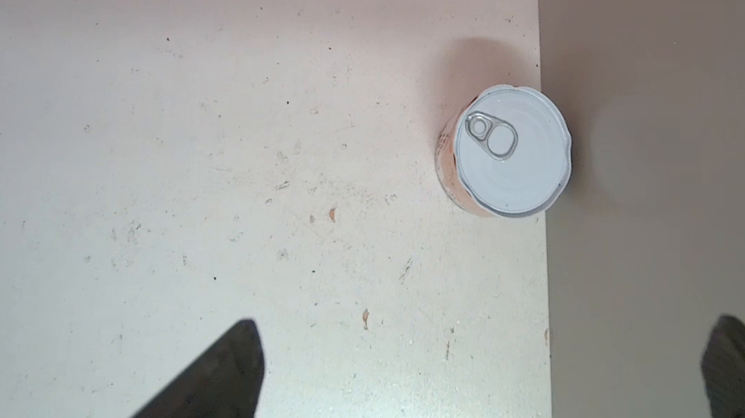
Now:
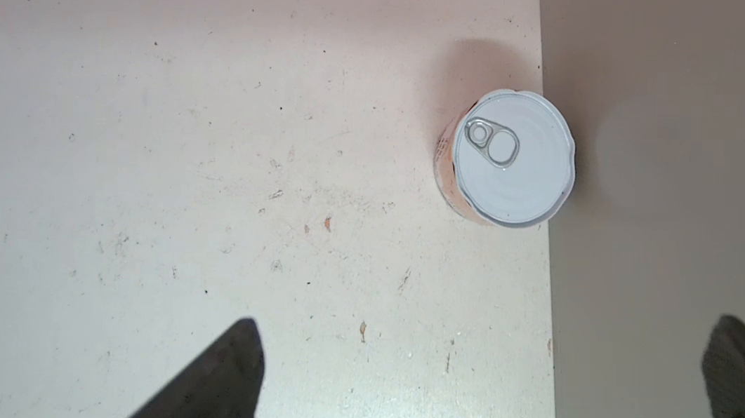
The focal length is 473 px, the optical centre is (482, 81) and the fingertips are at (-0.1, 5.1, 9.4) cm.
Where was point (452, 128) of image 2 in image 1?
[453, 123]
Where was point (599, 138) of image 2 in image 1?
[595, 133]
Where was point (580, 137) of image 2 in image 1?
[576, 131]
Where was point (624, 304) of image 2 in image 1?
[618, 292]
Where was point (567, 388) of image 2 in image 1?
[564, 376]
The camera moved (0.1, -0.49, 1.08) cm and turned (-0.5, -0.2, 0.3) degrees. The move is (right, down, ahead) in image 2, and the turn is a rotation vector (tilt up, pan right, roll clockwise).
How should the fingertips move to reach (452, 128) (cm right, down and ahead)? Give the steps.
In image 1: (453, 123)
Lens distortion: small
With the camera's turn undone = (453, 123) rotated by (0.5, 0.2, -0.3) degrees = (455, 119)
Shift in y = 119 - 128 = -9 px, too small to triangulate
Estimated depth ~ 29.5 cm
Right of the camera = (x - centre x) * depth / focal length = (452 - 482) * 29.5 / 473 = -1.9 cm
Down from the camera = (y - centre y) * depth / focal length = (128 - 81) * 29.5 / 473 = 2.9 cm
Offset = (right, down, depth) - fingertips = (-1.9, 2.9, 29.5) - (-0.1, 5.1, 9.4) = (-1.8, -2.2, 20.1) cm
If I closed now, would that point be between the fingertips? no
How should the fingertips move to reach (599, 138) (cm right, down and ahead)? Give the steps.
In image 1: (595, 133)
Lens distortion: small
With the camera's turn undone = (595, 133) rotated by (0.5, 0.2, -0.3) degrees = (597, 128)
Shift in y = 128 - 138 = -10 px
Pixels from centre = 128 - 81 = 47 px
Depth = (focal length * move down - pixels from centre * move ahead) / shift = (473 * (-0.49) - 47 * 1.08) / (-10) = (-231.77 - 50.76) / (-10) = -282.53 / (-10) = 28.3 cm
Right of the camera ~ 7.0 cm
Down from the camera ~ 3.2 cm
Offset = (right, down, depth) - fingertips = (7.0, 3.2, 28.3) - (-0.1, 5.1, 9.4) = (7.1, -1.9, 18.9) cm
If I closed now, would that point be between the fingertips? no
